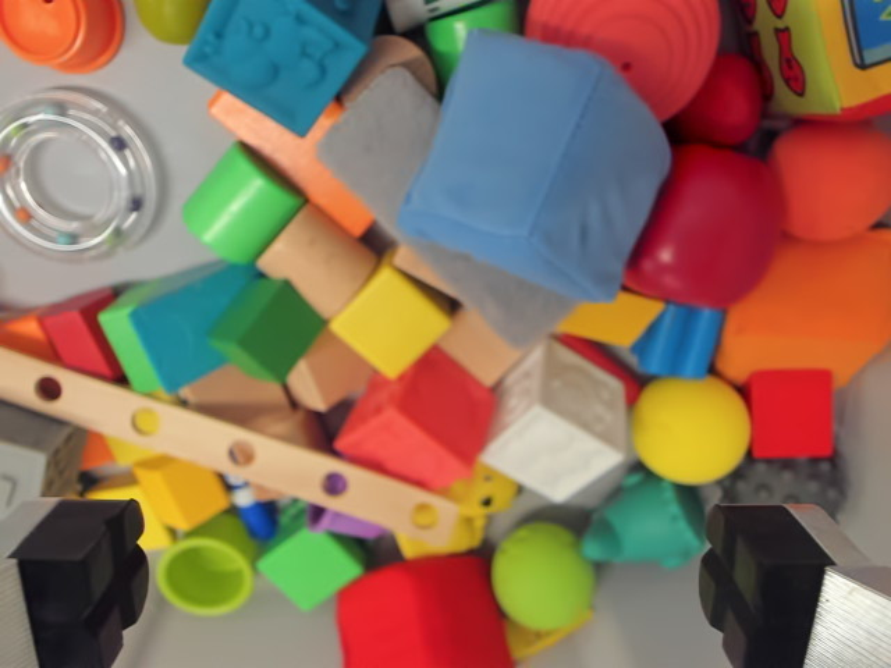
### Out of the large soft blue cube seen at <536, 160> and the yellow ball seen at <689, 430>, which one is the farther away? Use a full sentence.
Of the two, the large soft blue cube seen at <536, 160> and the yellow ball seen at <689, 430>, the farther is the yellow ball.

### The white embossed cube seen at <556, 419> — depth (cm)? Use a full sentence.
The distance between the lens and the white embossed cube seen at <556, 419> is 34.7cm.

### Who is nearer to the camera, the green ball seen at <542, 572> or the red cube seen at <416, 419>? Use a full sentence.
Between the red cube seen at <416, 419> and the green ball seen at <542, 572>, the nearer to the camera turns out to be the red cube.

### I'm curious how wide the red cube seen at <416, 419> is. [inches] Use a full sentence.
The estimated width of the red cube seen at <416, 419> is 2.8in.

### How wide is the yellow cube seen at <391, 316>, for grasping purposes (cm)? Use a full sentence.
The breadth of the yellow cube seen at <391, 316> is about 4.4cm.

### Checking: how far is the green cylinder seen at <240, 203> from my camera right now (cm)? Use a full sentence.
The green cylinder seen at <240, 203> is at a depth of 32.6cm.

